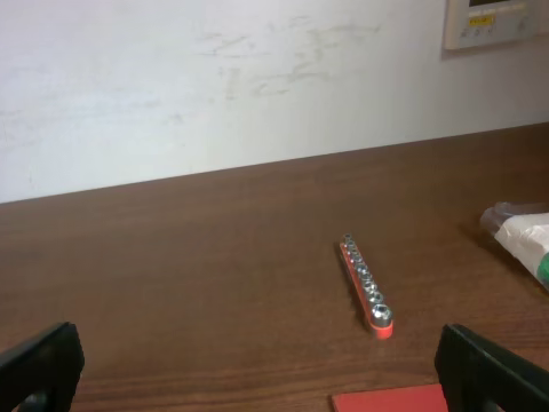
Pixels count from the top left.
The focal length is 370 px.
depth check: point (x=112, y=115) beyond point (x=407, y=394)? Write 1 for yes and 0 for no.
Answer: 1
Find the real distance, not the image one, between point (x=112, y=115) and point (x=372, y=338). Tell me briefly.
Answer: My estimate is 19.2 in.
Can you tell how far point (x=214, y=277) is from the camera? Tell me briefly.
Answer: Roughly 15.2 in from the viewpoint.
depth of point (x=6, y=298)
Tell me briefly.
Answer: Its depth is about 15.3 in.
Tell me which of point (x=455, y=263) and point (x=198, y=189) sits nearer to the lens. Tell me briefly.
Answer: Point (x=455, y=263) is closer.
Depth to point (x=372, y=338), please. Tell me briefly.
Answer: Point (x=372, y=338) sits about 11.8 in away.
